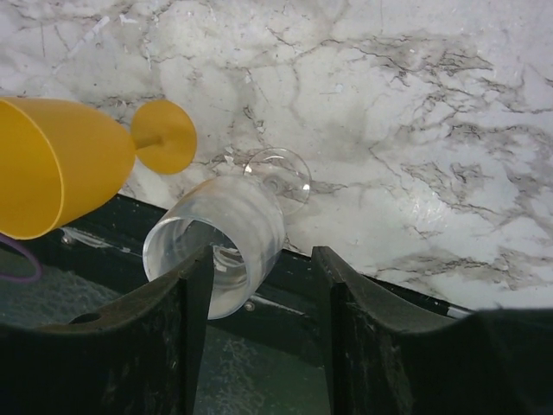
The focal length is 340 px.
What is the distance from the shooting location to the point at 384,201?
1.032 feet

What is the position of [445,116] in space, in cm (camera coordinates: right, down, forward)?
(13.9, -7.7, 28.1)

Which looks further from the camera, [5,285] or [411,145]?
[5,285]

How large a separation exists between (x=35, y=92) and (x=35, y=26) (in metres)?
0.066

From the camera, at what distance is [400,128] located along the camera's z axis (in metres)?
0.292

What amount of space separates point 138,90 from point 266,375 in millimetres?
349

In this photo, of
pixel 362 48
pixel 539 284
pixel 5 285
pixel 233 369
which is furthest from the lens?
pixel 5 285

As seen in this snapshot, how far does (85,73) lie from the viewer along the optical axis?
1.123 feet

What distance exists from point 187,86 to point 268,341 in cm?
28.8

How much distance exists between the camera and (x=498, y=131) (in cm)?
27.6

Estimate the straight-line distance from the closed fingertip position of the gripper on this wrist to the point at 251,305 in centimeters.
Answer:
24.8

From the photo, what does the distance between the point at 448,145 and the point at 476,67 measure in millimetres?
63

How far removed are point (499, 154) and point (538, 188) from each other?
45 mm

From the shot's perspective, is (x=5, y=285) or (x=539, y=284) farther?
(x=5, y=285)

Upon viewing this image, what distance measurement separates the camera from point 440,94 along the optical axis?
0.278 m

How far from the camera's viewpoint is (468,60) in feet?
0.871

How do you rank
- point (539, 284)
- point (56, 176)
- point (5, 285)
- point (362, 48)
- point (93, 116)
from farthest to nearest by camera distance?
point (5, 285)
point (539, 284)
point (362, 48)
point (56, 176)
point (93, 116)

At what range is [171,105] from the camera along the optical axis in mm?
331

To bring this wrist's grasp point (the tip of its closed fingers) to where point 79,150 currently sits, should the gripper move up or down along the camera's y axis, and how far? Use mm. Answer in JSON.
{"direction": "up", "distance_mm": 52}

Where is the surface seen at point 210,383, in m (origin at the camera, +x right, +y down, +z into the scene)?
(-0.087, 0.223, 0.432)

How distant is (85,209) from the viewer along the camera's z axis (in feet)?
0.707

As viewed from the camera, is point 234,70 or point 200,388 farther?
point 200,388

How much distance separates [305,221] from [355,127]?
10.1cm

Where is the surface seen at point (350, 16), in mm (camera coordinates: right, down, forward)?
(59, -157, 275)

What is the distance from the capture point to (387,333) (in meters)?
0.054

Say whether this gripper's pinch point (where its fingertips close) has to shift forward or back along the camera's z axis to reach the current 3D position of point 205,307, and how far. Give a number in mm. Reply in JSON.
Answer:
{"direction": "back", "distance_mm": 21}

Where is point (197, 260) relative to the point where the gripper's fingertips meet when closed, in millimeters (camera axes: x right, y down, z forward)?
(-22, 0, -28)
